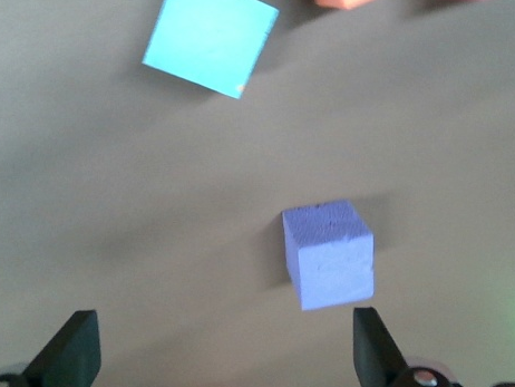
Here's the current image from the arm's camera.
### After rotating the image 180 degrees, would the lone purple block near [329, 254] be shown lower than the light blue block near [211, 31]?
no

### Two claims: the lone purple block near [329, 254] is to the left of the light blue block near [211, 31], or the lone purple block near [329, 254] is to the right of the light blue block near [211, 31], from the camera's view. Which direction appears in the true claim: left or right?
right

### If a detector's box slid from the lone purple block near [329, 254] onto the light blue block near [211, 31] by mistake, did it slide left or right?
left

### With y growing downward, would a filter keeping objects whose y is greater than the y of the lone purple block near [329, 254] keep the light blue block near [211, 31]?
no

